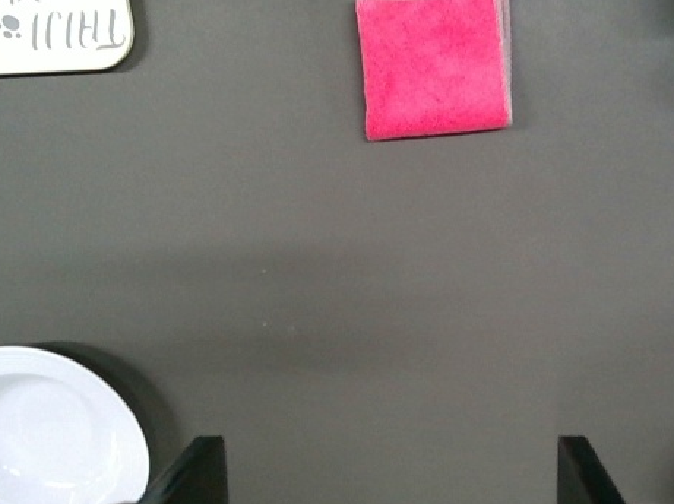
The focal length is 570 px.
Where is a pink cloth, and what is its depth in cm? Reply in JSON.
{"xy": [434, 35], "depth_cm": 45.0}
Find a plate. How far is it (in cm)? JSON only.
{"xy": [44, 443], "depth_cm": 56.4}
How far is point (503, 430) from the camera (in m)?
0.556
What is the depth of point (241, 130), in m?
0.487
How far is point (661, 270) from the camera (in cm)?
51.2
